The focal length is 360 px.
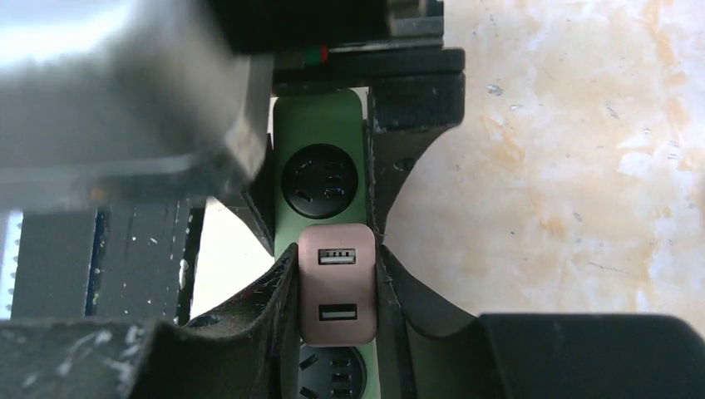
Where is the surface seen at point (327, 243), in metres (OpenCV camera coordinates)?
(-0.008, 0.014, 0.118)

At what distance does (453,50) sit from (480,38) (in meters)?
0.15

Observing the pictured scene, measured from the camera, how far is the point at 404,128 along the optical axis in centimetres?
8.3

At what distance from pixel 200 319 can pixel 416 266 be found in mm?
153

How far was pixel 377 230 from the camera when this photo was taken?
6.62 inches

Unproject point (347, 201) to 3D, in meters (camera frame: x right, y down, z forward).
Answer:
(-0.002, 0.000, 0.163)

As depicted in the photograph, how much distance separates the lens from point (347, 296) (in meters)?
0.12

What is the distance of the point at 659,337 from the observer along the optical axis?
0.108 feet

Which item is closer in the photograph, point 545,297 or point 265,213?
point 265,213

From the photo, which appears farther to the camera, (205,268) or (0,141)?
(205,268)

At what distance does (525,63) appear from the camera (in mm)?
204

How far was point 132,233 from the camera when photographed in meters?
0.23

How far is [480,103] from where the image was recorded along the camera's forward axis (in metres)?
0.21

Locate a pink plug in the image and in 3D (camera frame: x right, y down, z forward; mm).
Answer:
(338, 283), at (-5, 26, 117)

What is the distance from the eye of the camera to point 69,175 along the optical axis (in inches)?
1.48

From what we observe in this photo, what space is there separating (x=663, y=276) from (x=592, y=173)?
6.7cm

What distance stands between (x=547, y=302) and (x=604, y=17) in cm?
16.3

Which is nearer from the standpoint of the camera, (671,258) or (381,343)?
(381,343)
